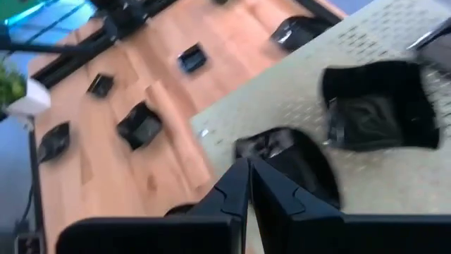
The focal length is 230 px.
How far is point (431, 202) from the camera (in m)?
0.182
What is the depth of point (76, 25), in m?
0.730
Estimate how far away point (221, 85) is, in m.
0.485
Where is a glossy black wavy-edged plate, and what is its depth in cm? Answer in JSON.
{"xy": [55, 142], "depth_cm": 53.6}
